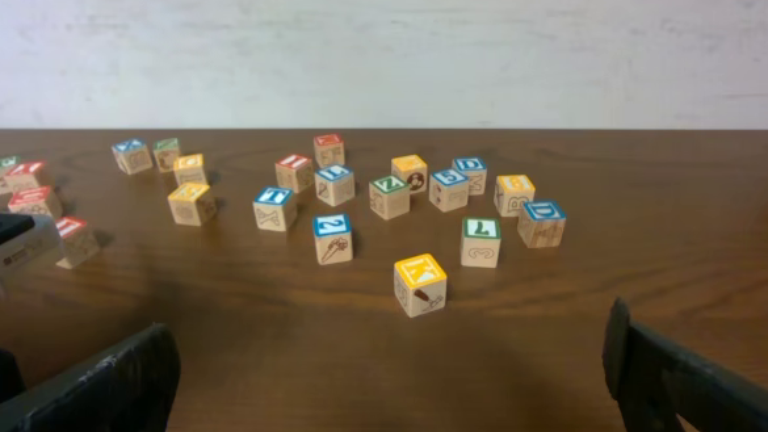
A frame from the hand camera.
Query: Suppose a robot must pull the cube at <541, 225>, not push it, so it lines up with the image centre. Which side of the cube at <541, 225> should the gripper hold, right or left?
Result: left
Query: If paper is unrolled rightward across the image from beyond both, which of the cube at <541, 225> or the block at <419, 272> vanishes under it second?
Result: the cube
